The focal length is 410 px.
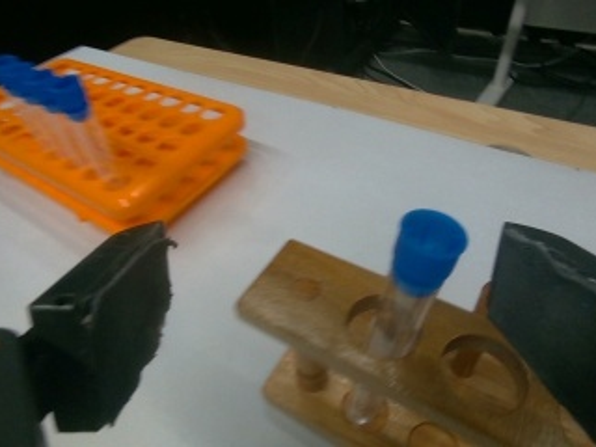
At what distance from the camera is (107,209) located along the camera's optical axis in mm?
240

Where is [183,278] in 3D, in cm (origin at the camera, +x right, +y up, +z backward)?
(-7.2, -3.4, -25.2)

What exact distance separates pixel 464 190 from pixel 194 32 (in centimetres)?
148.2

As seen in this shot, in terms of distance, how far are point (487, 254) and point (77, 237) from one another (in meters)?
0.275

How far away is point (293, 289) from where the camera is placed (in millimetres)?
136

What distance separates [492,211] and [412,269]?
0.203 metres

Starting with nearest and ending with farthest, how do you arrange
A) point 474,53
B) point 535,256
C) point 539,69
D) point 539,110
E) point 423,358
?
1. point 535,256
2. point 423,358
3. point 539,110
4. point 539,69
5. point 474,53

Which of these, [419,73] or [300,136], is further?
[419,73]

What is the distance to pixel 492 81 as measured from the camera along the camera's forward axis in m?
1.521

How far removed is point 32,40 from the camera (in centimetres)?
104.4

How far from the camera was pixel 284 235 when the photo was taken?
271 millimetres

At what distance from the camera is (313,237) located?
26.8cm

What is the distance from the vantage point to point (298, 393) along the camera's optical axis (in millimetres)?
182

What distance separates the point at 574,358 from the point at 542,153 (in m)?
0.325

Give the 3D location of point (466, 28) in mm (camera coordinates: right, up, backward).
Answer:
(787, 910, -1897)

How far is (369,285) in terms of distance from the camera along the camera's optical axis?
13.5 cm

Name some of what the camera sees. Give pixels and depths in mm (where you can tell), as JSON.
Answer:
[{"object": "wooden rack", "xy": [341, 317], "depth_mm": 128}, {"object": "orange tube rack", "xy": [107, 140]}]
